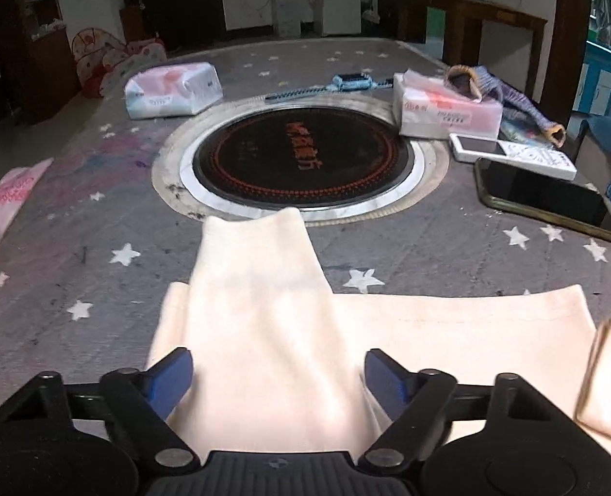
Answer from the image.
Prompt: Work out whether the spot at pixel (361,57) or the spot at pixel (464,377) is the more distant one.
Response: The spot at pixel (361,57)

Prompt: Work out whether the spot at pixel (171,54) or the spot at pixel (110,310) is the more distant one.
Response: The spot at pixel (171,54)

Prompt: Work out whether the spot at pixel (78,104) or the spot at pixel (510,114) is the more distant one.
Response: The spot at pixel (78,104)

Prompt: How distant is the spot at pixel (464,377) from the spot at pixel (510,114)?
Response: ~36.5 centimetres

